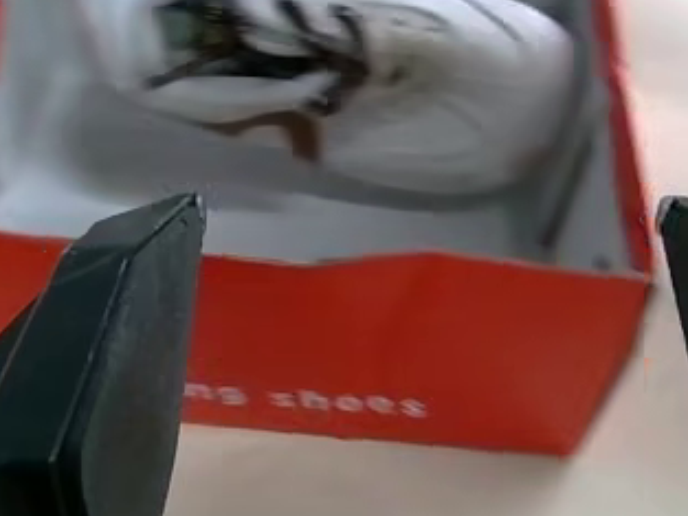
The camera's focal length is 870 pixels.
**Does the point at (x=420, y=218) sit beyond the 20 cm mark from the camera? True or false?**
true

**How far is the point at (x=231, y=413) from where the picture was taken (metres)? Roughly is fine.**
0.22 m

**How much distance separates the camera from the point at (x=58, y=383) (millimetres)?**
65 mm

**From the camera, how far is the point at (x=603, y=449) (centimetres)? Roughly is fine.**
23 cm

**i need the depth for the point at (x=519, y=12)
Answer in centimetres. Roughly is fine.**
23 cm

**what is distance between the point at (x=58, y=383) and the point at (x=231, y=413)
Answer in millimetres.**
160 mm

